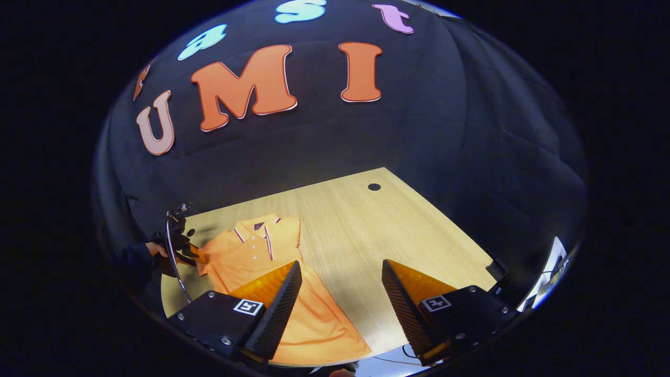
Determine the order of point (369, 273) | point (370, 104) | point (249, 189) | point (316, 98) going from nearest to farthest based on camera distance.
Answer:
1. point (369, 273)
2. point (316, 98)
3. point (370, 104)
4. point (249, 189)

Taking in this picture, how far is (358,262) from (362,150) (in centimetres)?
48.0

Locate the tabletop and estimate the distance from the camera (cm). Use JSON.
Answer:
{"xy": [377, 230], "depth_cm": 45.2}

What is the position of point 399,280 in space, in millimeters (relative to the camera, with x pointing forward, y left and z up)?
(100, -46, -72)

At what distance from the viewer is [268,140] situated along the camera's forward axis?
51.4 centimetres

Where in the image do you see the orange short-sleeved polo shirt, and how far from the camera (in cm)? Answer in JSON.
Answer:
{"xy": [261, 262], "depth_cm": 38.0}

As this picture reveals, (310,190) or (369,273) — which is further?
(310,190)

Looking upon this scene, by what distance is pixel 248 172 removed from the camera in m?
0.57

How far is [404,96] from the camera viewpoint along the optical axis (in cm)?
50.5

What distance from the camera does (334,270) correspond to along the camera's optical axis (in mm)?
359

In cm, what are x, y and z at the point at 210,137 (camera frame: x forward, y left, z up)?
(42.5, 42.8, 21.5)

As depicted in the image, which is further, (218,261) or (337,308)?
(218,261)

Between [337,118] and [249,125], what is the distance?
0.30 meters

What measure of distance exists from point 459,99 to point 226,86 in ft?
3.08

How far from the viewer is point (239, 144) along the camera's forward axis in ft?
1.59

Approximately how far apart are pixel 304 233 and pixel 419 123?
2.170ft

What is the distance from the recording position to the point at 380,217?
497 mm

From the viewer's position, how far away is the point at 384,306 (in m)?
0.26

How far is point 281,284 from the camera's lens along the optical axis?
3.92 inches
